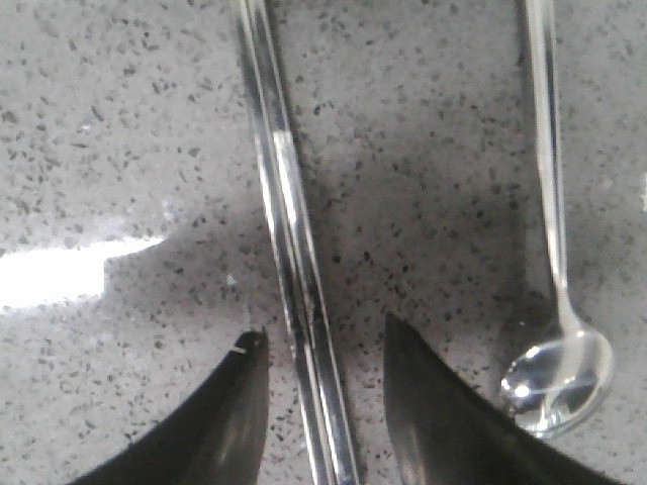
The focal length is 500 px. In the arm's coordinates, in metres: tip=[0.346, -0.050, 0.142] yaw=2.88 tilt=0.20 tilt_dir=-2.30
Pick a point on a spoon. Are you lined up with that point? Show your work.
Spoon: pixel (556, 383)
Spot straight below the gripper: (322, 323)
Error right in the image ≈ 0.073 m
Error up in the image ≈ -0.024 m
Image right, in the arm's axes = (cos(yaw), sin(yaw)) = (cos(2.88), sin(2.88)) = (-0.966, 0.259)
Image up, in the arm's axes = (-sin(yaw), cos(yaw)) = (-0.259, -0.966)
Move = error right · image right + error up · image up = 0.073 · (-0.966, 0.259) + (-0.024) · (-0.259, -0.966) = (-0.064, 0.042) m
New position = tip + move = (0.346, -0.050) + (-0.064, 0.042) = (0.282, -0.008) m
Distance to move = √((-0.064)² + 0.042²) = 0.077 m
Lined up (within 0.02 m)? 0.077 ≥ 0.02, so no
